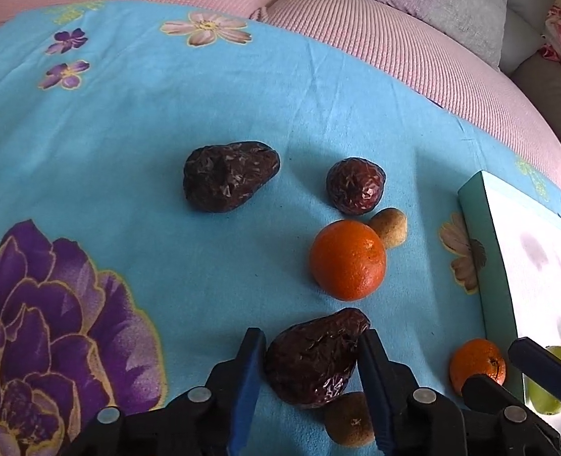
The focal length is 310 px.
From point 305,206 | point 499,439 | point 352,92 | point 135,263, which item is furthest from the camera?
point 352,92

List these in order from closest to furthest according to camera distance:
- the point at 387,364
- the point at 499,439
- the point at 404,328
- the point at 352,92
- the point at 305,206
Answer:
1. the point at 499,439
2. the point at 387,364
3. the point at 404,328
4. the point at 305,206
5. the point at 352,92

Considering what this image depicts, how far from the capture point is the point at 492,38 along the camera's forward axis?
1.654 feet

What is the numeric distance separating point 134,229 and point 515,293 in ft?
0.859

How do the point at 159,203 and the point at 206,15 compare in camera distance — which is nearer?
the point at 159,203

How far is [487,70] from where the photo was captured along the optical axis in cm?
49.0

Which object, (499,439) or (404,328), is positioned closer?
(499,439)

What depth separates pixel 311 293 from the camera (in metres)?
0.145

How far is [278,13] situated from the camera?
0.365 metres

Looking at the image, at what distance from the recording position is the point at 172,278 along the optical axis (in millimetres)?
129

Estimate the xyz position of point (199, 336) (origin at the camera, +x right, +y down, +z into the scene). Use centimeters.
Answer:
(-3.4, 4.4, 11.9)

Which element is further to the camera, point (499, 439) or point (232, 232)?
point (232, 232)

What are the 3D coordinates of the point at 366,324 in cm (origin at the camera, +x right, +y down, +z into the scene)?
(3.7, 4.2, 12.6)

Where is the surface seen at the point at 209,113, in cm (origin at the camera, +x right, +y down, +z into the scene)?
(-4.6, -7.4, 18.7)

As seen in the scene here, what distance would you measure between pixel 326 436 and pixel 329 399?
2.6cm

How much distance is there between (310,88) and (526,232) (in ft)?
0.812

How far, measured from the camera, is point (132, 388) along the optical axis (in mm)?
99

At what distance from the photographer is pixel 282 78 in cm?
22.9

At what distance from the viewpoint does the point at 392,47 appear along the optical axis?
0.359 m

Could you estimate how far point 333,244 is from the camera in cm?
13.5

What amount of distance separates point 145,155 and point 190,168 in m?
0.040

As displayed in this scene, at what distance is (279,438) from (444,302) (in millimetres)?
125

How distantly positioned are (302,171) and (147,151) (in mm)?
92
